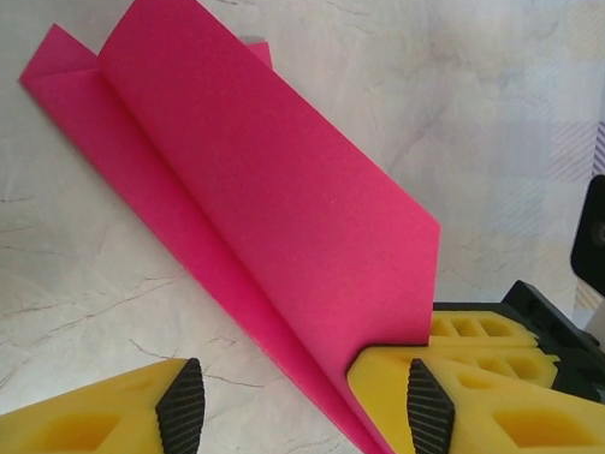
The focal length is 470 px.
How far is the surface at x=461, y=27 from me, looking through this camera, in cm? A rough figure will do. Answer: 26
What's the camera's distance to the surface at x=516, y=232, in cm? A rough figure will do. Answer: 38
What's the spatial distance between the surface at x=516, y=232 and the surface at x=472, y=185, in cm? A rough figure will do. Answer: 11
Judging from the image, how far is the surface at x=205, y=227 from the surface at x=461, y=27, in cm? A rough figure will do. Answer: 20
What's the range from the camera to the surface at x=71, y=299, in cm? A rough figure will do. Answer: 12
Report the point-to-point distance between the surface at x=187, y=417 and the surface at x=71, y=299. (in cm) A rough figure will do. Answer: 5
